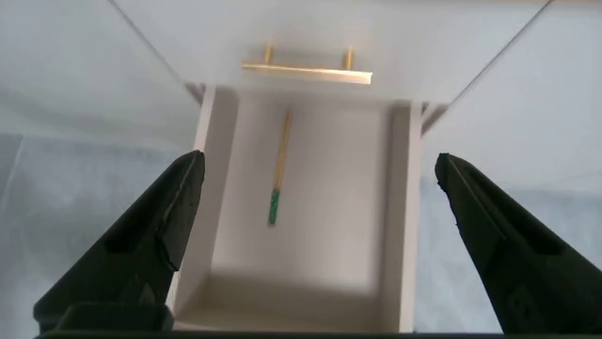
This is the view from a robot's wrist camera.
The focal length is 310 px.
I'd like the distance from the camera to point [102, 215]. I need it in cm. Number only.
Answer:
100.4
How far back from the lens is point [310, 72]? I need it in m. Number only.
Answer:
0.359
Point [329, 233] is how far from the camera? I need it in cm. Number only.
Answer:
60.4
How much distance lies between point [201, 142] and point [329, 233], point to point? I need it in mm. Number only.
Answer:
294
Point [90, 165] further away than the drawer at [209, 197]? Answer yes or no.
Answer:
Yes
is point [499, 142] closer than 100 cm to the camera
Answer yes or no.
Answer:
Yes
